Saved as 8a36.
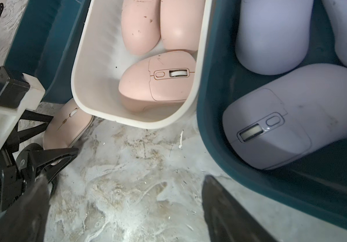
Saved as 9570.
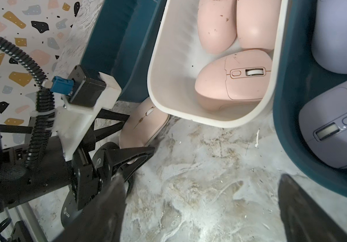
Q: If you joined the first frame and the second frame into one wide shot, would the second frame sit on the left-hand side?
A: yes
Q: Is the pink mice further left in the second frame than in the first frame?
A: no
